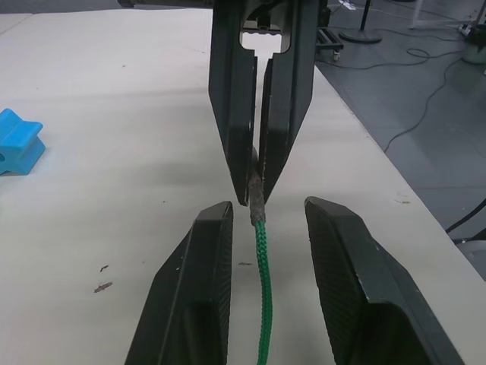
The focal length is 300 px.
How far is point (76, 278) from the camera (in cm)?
13.1
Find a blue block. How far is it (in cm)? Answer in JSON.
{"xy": [20, 144], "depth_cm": 17.4}
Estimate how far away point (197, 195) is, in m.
0.17
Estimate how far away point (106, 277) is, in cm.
13.1
